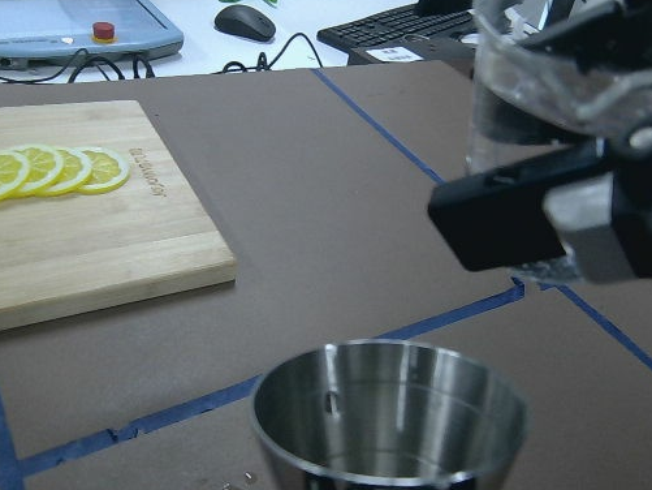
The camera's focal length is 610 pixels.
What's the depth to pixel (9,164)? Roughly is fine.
In camera coordinates, pixel (9,164) has a depth of 423mm.
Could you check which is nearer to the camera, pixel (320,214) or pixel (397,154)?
Weighing pixel (320,214) against pixel (397,154) for camera distance, the nearer is pixel (320,214).
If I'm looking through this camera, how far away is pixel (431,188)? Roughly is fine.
Along the camera's viewing axis, pixel (431,188) is 560mm out.
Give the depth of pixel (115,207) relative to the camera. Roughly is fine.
The camera sees pixel (115,207) at a depth of 425mm.
